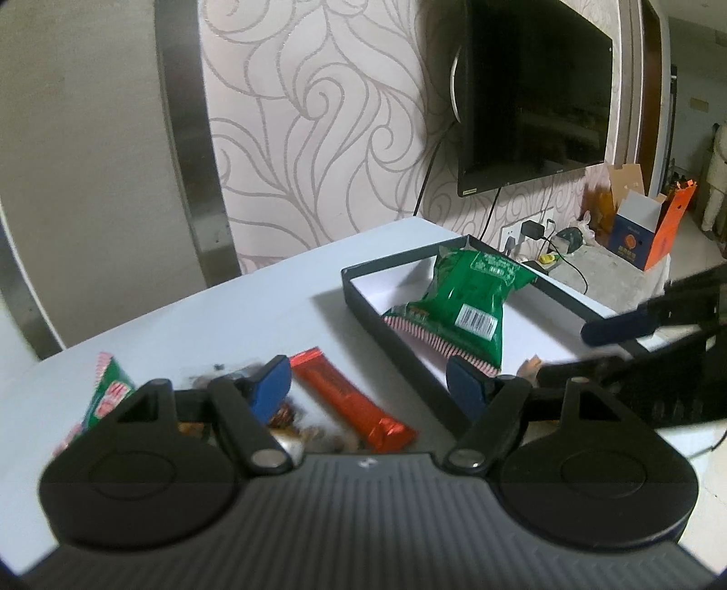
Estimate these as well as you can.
What depth does the camera see the surface at (595, 315) at? (Unit: inches) 10.1 in.
Could you tell me how far apart the surface at (563, 115) and the surface at (565, 318) really are? (Unit: inches) 30.4 in.
In terms of distance from the camera, by what margin does the surface at (563, 115) exceed the surface at (565, 318)? (Unit: inches) 18.4 in.
what's the real distance the surface at (595, 315) to the surface at (586, 386)
(Unit: inches) 8.9 in.
Say the depth of the surface at (105, 114). (Unit: inches) 11.1 in.
